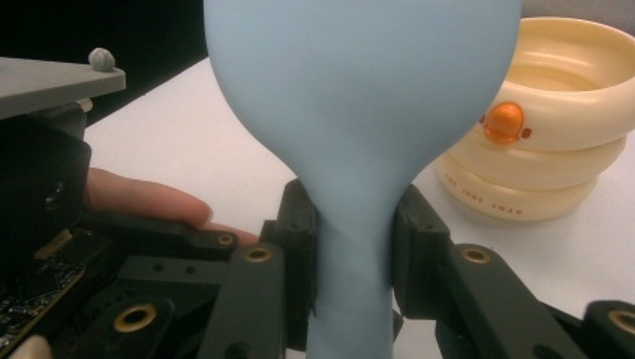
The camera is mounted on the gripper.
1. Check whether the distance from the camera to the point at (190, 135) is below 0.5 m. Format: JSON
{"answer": true}
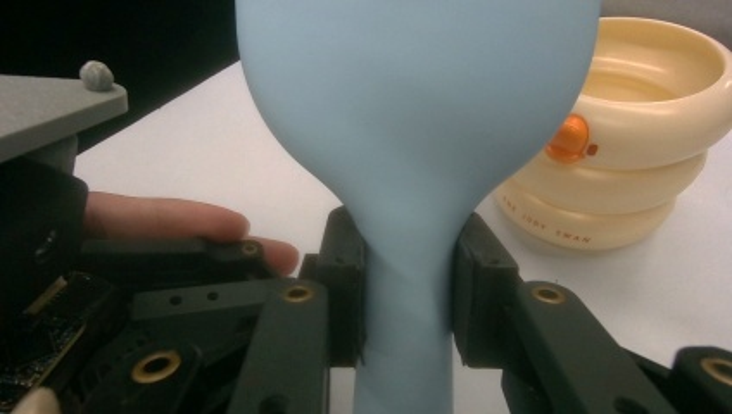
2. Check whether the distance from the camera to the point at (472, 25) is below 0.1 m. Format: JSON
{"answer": true}
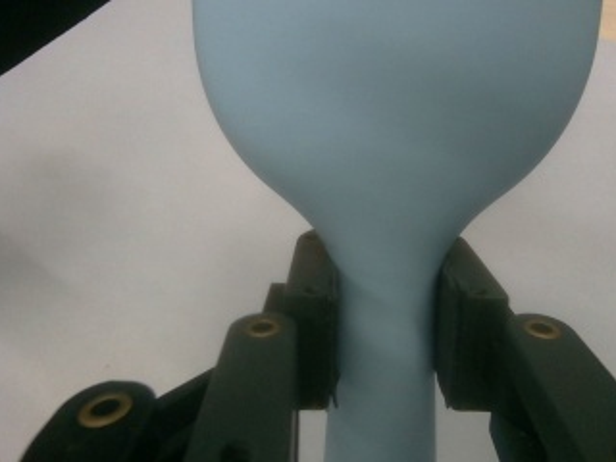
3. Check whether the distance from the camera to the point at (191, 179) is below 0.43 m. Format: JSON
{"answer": true}
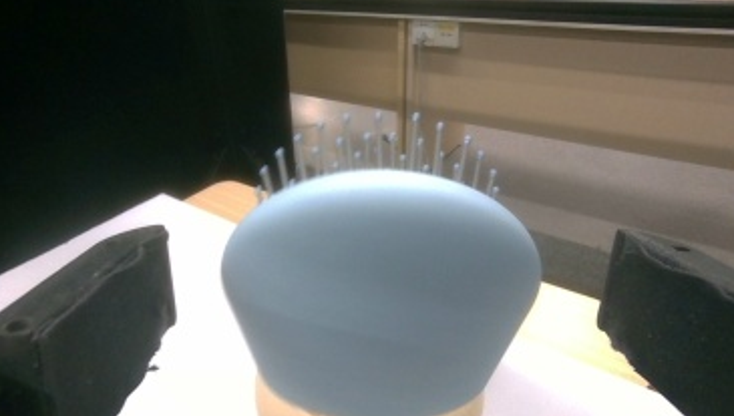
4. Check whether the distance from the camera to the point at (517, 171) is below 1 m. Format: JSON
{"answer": false}
